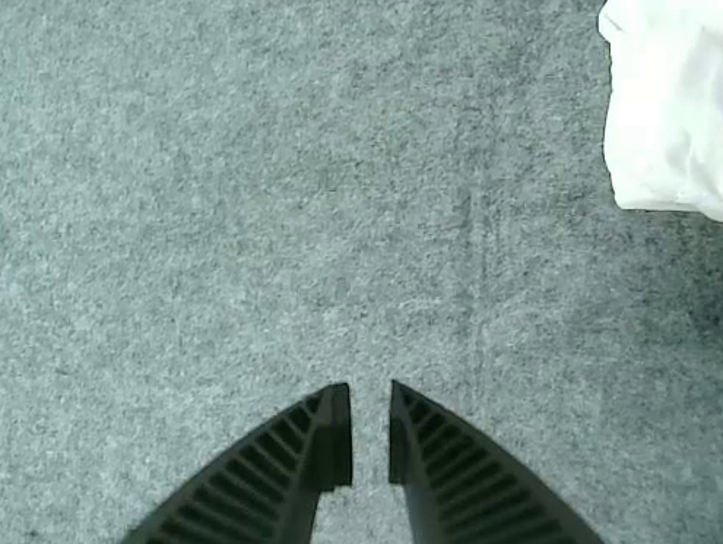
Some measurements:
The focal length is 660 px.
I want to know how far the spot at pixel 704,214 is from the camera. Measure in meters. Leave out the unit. 0.226
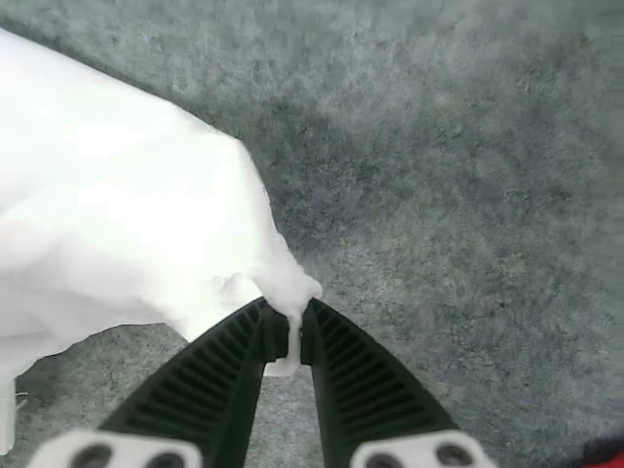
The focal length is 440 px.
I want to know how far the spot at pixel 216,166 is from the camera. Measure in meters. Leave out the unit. 0.154
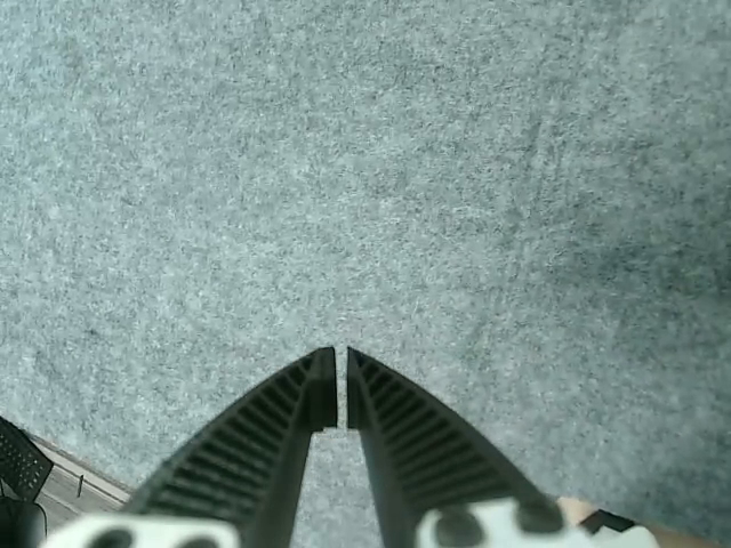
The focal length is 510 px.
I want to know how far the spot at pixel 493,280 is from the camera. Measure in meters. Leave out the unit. 0.232
